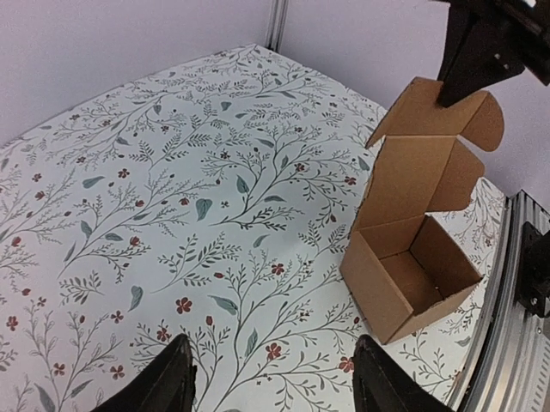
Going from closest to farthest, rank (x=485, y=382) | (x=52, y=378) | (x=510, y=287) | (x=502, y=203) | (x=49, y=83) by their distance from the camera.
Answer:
(x=52, y=378) → (x=485, y=382) → (x=510, y=287) → (x=49, y=83) → (x=502, y=203)

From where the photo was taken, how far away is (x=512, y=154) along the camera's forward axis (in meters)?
0.479

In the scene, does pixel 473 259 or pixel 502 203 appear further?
pixel 502 203

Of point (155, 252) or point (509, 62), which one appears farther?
point (155, 252)

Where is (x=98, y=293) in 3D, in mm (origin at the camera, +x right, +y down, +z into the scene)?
(-177, 94, 252)

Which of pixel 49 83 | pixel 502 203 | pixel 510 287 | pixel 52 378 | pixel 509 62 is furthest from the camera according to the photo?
pixel 502 203

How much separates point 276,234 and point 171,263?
0.399 feet

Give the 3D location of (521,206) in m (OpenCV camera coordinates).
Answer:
(0.517, 0.010, 0.457)

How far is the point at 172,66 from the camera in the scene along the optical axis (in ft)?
1.850

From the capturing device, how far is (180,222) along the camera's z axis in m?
0.323

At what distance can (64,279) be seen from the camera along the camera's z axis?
0.823ft

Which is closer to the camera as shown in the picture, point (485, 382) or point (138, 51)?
point (485, 382)

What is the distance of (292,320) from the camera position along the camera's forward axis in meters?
0.271

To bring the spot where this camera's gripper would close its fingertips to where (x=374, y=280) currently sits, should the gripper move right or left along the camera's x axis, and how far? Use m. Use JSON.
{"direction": "right", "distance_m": 0.094}

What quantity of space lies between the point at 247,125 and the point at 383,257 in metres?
0.285

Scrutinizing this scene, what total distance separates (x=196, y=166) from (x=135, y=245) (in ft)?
0.451

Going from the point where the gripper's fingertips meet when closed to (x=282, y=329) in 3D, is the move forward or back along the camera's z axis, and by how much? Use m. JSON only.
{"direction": "forward", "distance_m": 0.171}

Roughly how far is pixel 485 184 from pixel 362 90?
36.1 cm

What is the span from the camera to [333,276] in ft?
1.013

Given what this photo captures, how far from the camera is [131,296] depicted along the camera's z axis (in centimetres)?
25.8

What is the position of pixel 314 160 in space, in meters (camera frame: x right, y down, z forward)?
(0.063, -0.061, 0.427)

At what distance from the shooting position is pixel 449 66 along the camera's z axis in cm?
17.1

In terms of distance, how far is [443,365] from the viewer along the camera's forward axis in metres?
0.251

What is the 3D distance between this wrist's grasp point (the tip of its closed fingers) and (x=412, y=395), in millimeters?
50

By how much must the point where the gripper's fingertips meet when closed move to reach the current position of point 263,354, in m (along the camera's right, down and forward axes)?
(-0.009, 0.089, 0.152)

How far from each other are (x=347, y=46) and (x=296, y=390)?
2.242 ft

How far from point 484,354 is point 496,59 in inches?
13.10
